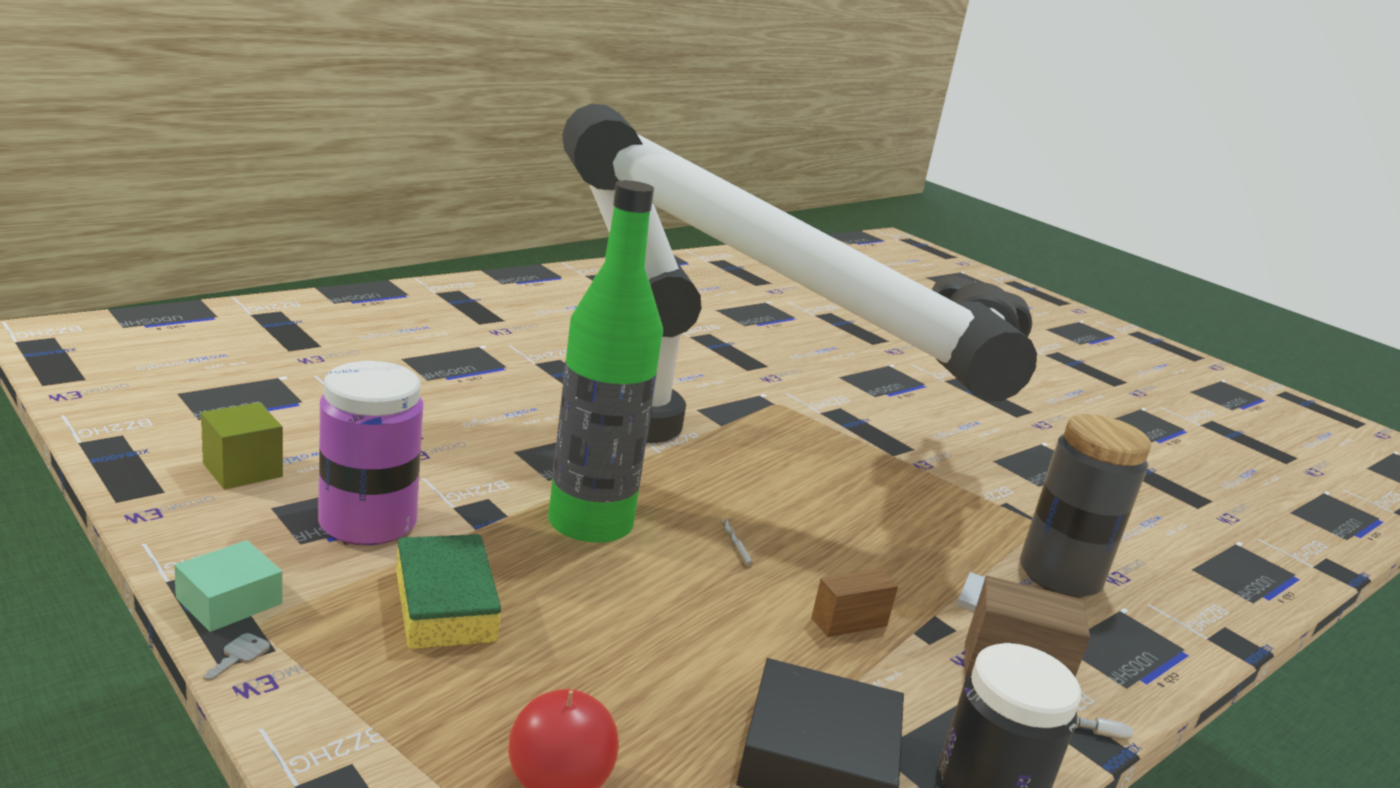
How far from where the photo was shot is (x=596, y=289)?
0.861 m

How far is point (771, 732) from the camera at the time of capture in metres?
0.700

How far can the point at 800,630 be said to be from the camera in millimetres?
863

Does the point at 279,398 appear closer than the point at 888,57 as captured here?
Yes

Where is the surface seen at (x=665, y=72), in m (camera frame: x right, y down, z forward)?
(-0.127, -1.182, 4.017)

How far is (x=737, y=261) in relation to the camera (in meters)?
1.726

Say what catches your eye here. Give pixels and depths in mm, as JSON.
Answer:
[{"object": "plug", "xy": [1107, 727], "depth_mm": 797}]

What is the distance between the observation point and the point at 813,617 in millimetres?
876

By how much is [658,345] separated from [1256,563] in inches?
25.63

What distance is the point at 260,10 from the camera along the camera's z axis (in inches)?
112.74

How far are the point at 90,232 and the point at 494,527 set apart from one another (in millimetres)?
2356

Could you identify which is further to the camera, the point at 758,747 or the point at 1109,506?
the point at 1109,506

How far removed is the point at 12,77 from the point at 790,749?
2632mm

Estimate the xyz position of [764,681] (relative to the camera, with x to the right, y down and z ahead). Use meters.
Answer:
(0.044, 0.196, 0.745)

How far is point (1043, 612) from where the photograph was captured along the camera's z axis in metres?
0.818

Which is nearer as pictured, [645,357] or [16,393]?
[645,357]

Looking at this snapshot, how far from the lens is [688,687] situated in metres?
0.780

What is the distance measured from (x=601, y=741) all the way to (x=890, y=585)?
0.310 m
